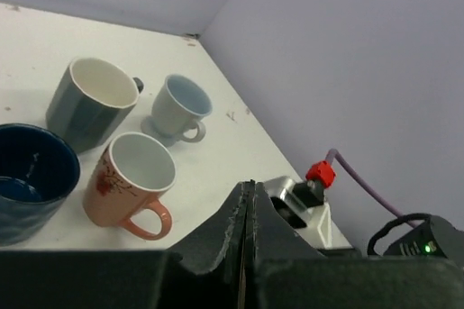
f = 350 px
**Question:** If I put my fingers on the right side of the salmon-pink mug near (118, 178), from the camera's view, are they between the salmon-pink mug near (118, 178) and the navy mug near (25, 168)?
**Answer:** no

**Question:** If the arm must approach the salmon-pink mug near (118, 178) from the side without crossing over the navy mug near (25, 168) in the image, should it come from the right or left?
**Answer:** right

